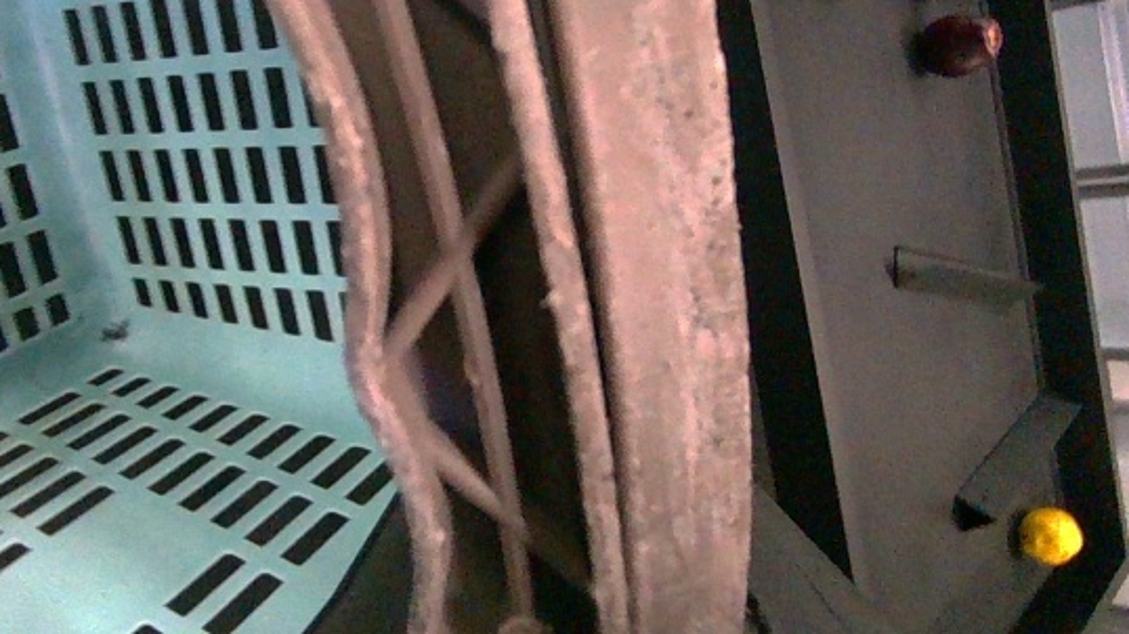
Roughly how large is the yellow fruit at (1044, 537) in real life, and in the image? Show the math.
True span ≈ 7.4 cm
Endpoints: (1020, 537), (1081, 537)
Span in pixels = 1081 − 1020 = 61 px
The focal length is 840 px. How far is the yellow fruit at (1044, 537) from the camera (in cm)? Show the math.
Depth = focal length × true span / span in pixels = 840 × 7.4 / 61 = 101.9 cm
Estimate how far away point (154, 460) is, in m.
0.290
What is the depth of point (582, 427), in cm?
7.2
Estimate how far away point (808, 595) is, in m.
0.075
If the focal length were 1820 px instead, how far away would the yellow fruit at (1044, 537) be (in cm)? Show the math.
Depth = focal length × true span / span in pixels = 1820 × 7.4 / 61 = 220.8 cm
